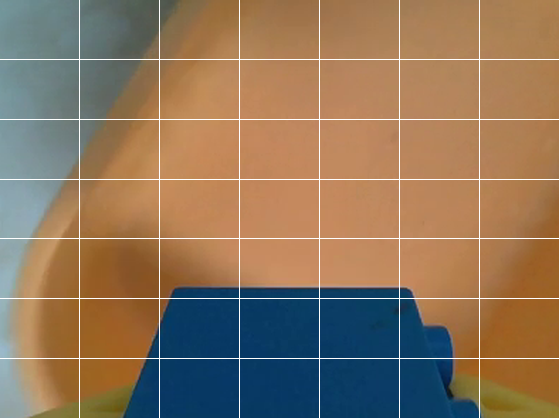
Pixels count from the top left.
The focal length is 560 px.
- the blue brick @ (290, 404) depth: 6.5 cm.
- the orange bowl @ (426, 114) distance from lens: 20.5 cm.
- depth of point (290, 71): 19.4 cm.
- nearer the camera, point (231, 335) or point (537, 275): Point (231, 335).
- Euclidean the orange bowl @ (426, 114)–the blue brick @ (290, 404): 16.1 cm.
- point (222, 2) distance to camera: 17.8 cm.
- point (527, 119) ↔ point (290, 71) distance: 9.5 cm.
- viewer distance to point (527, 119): 21.2 cm.
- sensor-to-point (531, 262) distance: 21.2 cm.
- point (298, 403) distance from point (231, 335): 1.6 cm.
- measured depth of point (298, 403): 6.5 cm.
